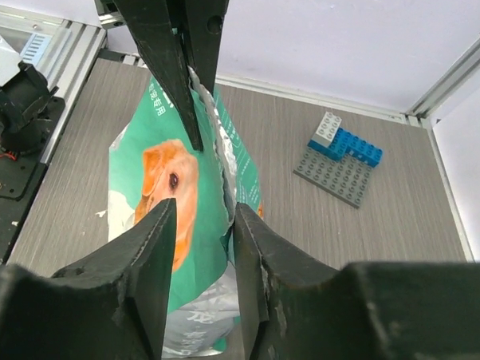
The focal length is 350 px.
Q: Gripper aimed at the bag seen at (158, 170), within 1.3 in? Yes or no?
A: no
Q: would 2 in of forward travel leave the gripper short of the bag seen at (158, 170)
Yes or no?
A: yes
